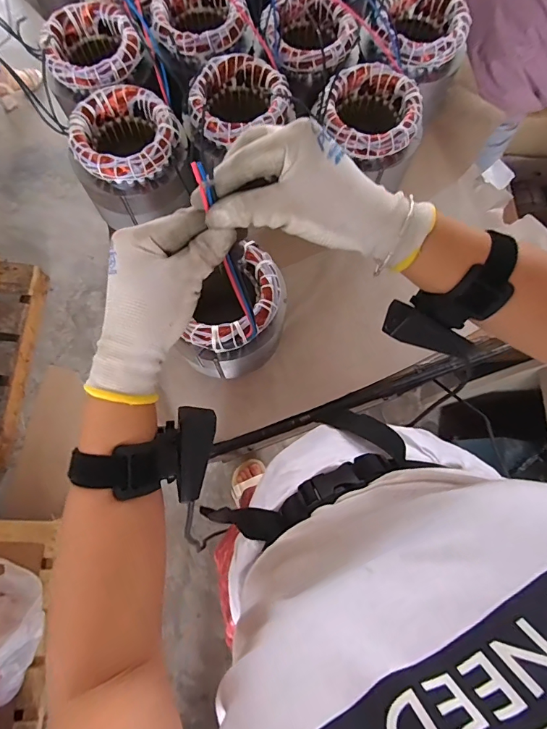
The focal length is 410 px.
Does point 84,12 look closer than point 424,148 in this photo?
Yes

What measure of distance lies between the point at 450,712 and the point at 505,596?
5.7cm

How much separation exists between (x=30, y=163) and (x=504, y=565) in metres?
2.053

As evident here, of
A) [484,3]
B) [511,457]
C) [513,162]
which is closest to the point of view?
[484,3]

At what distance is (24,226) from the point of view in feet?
5.127

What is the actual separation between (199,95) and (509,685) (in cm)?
62.9

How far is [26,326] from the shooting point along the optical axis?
4.600 ft

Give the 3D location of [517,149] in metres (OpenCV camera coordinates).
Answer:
(0.793, -0.700, 1.301)

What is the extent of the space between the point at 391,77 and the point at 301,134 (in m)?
0.405

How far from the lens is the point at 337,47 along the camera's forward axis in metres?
0.553

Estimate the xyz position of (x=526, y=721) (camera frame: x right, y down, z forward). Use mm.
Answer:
(94, 132, 164)

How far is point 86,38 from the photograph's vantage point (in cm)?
57.6

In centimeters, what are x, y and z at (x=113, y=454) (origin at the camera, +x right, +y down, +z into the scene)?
(-10.8, 6.0, 27.8)

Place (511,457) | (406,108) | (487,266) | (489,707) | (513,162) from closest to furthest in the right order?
(489,707) < (487,266) < (406,108) < (511,457) < (513,162)

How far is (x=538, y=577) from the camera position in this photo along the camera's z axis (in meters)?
0.203

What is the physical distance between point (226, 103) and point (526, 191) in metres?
1.249

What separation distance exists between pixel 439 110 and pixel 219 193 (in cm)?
63.1

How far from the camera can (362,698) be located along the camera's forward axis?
7.41 inches

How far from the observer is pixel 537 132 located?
121.1 cm

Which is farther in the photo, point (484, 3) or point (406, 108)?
point (484, 3)

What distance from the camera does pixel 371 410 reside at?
146.2 centimetres

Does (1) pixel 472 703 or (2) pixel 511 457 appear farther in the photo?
(2) pixel 511 457

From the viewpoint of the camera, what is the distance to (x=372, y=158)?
53.9cm
